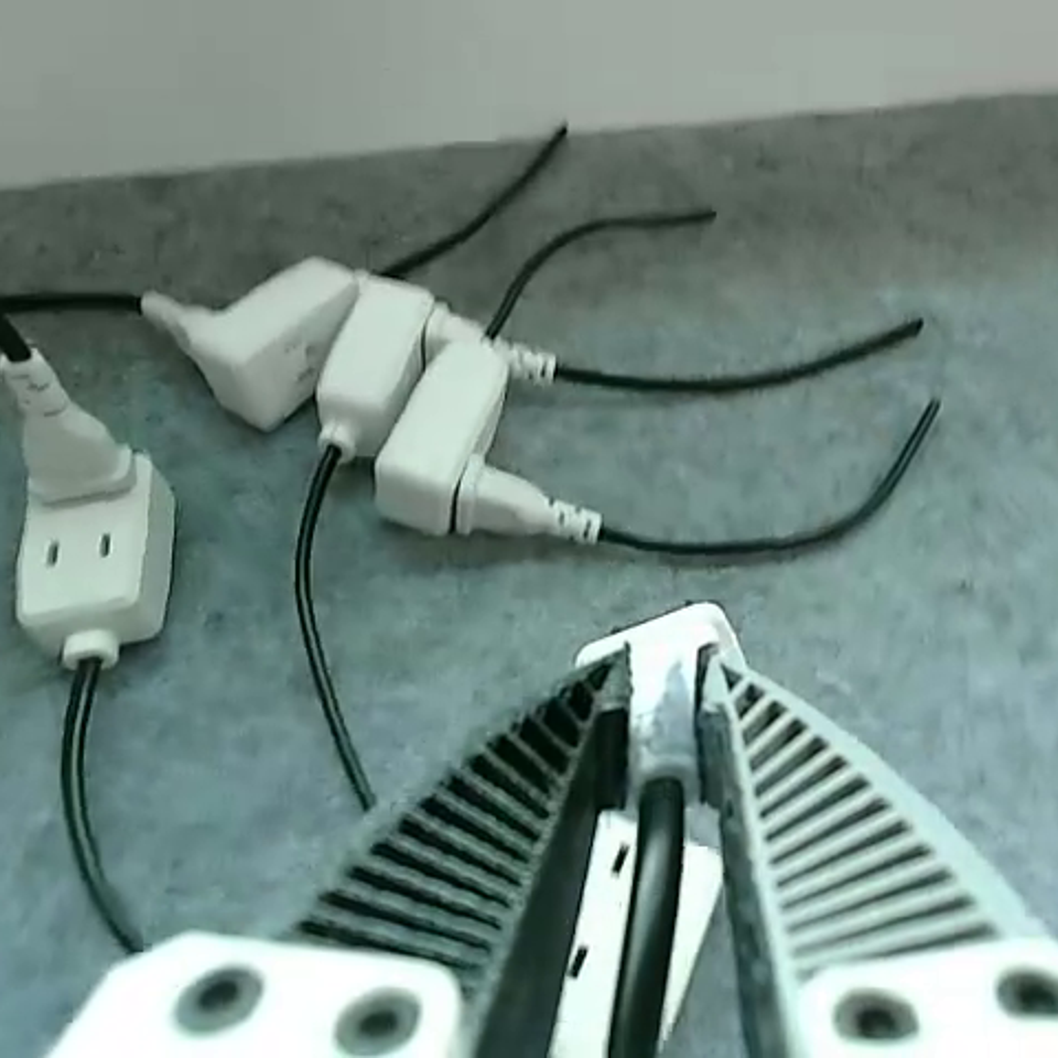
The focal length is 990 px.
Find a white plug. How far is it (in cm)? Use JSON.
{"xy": [371, 373], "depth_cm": 27.0}
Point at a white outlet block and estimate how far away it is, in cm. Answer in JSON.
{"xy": [587, 1001], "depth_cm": 20.1}
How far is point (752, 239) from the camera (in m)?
0.376
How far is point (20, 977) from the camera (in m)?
0.197
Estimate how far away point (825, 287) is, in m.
0.363
